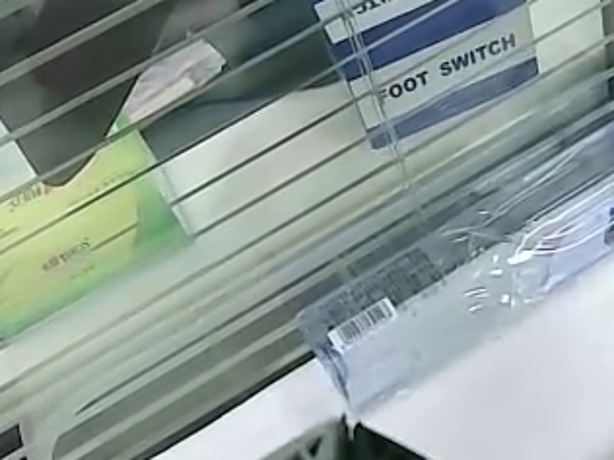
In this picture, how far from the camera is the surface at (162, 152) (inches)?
The camera is 16.9 in from the surface at (162, 152).
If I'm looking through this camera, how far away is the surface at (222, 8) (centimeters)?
Roughly 38.0 cm.
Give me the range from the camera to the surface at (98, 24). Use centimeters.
Approximately 35.0 cm.
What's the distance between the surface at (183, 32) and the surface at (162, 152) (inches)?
Straight line: 2.8 in.
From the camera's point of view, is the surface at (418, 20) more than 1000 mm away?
Nope
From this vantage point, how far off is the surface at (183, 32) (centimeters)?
The depth is 38.0 cm.
